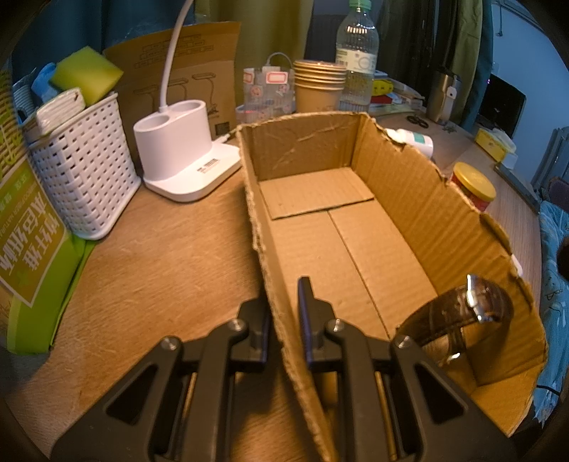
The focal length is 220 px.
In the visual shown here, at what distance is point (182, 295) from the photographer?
133 millimetres

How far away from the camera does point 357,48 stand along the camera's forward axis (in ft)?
0.678

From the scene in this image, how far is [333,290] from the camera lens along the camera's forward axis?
0.454 feet

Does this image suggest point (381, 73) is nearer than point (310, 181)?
No

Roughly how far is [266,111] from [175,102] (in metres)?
0.115

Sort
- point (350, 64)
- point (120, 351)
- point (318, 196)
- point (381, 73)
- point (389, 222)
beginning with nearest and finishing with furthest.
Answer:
point (120, 351) → point (389, 222) → point (318, 196) → point (350, 64) → point (381, 73)

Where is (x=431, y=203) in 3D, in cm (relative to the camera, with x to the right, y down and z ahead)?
(10.8, -1.9, 13.0)

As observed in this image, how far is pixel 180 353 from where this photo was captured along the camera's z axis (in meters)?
0.062

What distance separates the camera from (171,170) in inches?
7.78

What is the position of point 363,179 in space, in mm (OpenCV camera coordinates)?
(83, -51, 206)

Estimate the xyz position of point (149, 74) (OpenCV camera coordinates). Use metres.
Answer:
(-0.150, -0.176, 0.165)

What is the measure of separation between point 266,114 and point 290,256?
17.3 centimetres

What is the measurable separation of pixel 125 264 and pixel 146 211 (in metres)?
0.063

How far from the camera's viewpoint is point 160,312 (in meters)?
0.123

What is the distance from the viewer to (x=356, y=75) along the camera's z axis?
240mm

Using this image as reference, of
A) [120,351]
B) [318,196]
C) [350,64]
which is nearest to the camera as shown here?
[120,351]

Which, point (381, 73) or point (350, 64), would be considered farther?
point (381, 73)

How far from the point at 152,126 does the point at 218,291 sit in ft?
0.595

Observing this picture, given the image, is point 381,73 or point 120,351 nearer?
point 120,351

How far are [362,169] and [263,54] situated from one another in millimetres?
301

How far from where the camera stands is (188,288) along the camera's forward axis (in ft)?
0.450

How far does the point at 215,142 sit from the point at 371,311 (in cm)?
25.8

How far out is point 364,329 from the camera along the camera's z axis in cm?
11.9
